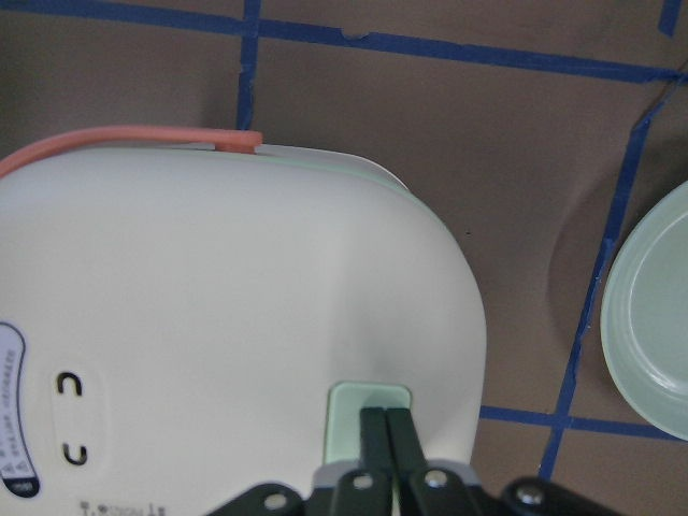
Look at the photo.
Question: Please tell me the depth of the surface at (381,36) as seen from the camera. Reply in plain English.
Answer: From the lens, the surface at (381,36) is about 29.7 centimeters away.

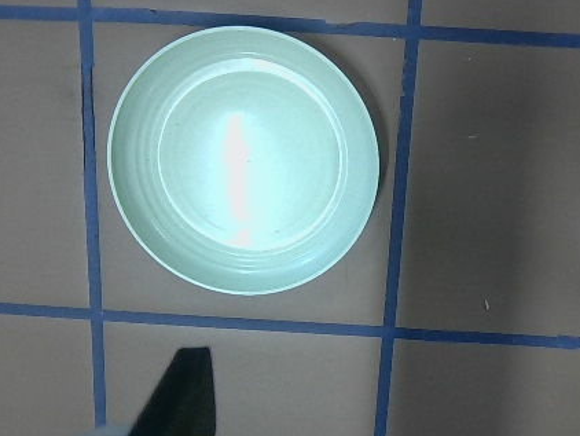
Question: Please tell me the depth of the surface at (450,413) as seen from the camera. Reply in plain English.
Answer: From the lens, the surface at (450,413) is about 51.7 centimeters away.

